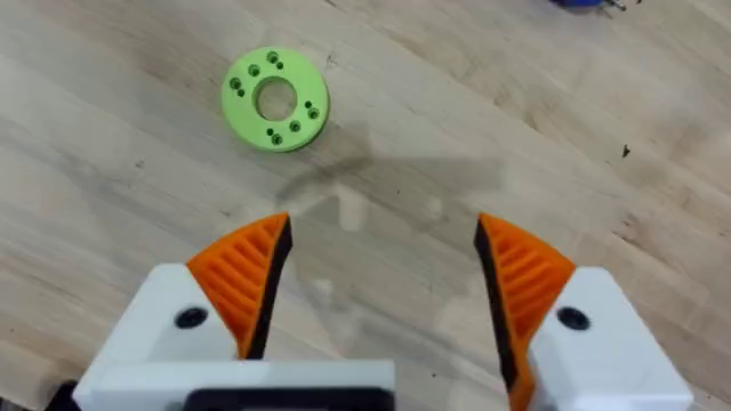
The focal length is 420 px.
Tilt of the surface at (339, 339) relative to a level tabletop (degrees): 0°
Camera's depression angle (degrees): 83°
